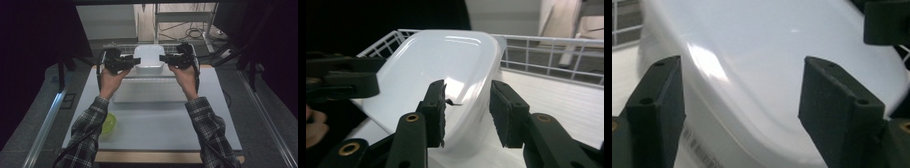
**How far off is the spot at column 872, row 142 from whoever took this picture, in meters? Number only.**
0.09

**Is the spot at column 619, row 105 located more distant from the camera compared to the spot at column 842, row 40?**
yes

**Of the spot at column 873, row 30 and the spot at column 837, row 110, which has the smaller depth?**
spot at column 837, row 110

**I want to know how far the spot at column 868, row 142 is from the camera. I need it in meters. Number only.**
0.09

